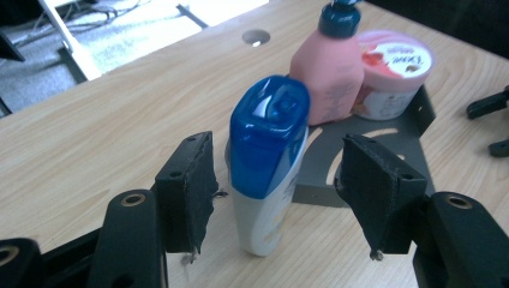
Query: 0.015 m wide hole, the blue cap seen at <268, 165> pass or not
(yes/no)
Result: no
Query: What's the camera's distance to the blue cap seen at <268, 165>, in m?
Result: 0.125 m
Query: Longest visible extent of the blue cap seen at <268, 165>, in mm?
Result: 64 mm
